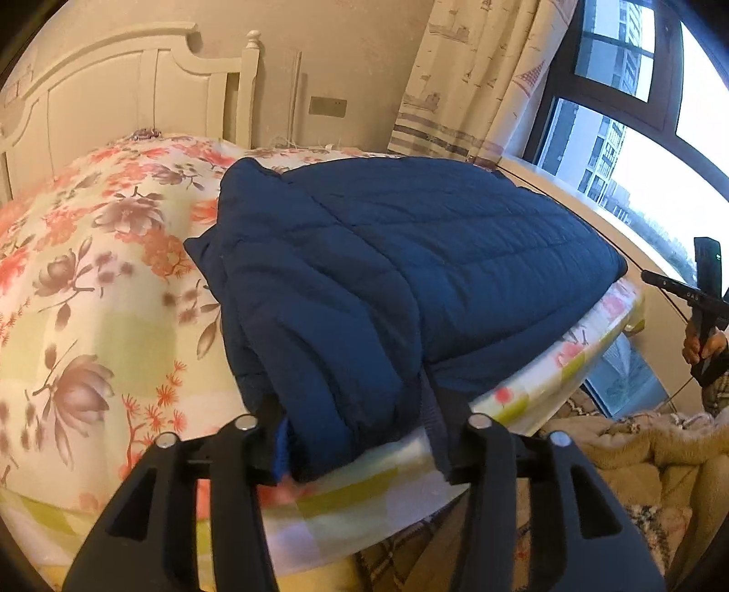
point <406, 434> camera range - 12.8 centimetres
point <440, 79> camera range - 85.8 centimetres
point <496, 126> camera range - 66.4 centimetres
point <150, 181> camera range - 24.4 centimetres
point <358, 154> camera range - 58.1 centimetres
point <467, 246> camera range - 16.1 centimetres
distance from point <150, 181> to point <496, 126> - 86.8 centimetres
